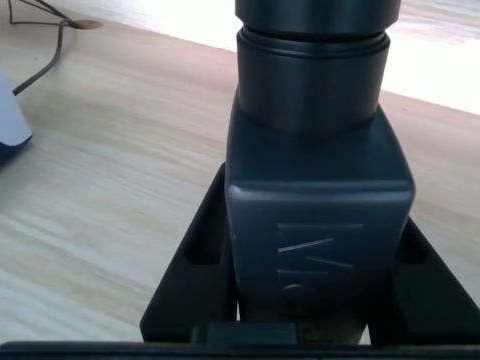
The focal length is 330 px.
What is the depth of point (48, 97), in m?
0.32
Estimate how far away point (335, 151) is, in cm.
6.5
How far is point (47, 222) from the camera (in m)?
0.21
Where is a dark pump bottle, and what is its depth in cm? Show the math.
Position in the image: (320, 189)
Edges: (227, 160), (405, 160)
Size in pixels = 405 − 227 = 178 px
Physical size ≈ 3.5 cm
Distance from the camera = focal length × physical size / size in pixels = 330 × 3.5 / 178 = 6.5 cm
